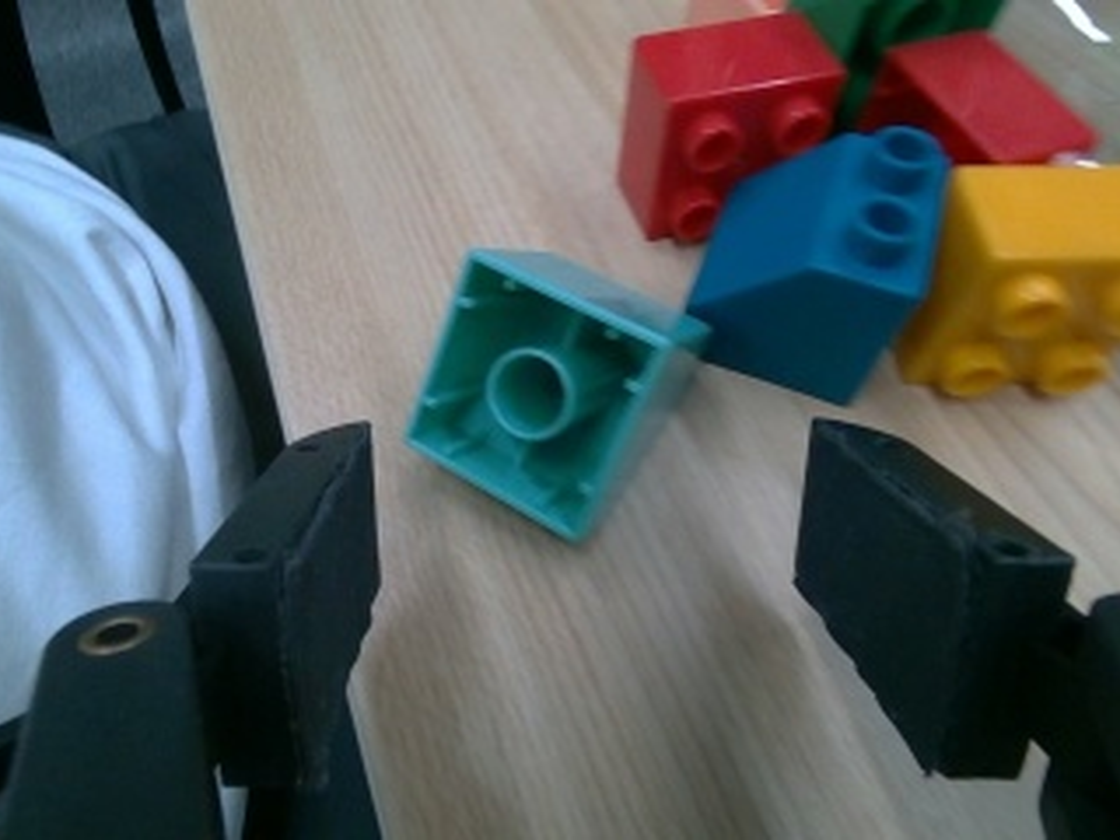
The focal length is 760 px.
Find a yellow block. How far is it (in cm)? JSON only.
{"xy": [1062, 267], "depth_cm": 10.6}
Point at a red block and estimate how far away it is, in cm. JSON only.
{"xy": [719, 117], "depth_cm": 12.5}
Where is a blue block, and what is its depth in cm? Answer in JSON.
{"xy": [824, 264], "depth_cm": 10.9}
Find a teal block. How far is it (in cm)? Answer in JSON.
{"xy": [554, 390], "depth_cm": 11.4}
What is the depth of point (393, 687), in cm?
10.6
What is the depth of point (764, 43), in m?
0.129
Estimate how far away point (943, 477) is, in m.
0.078
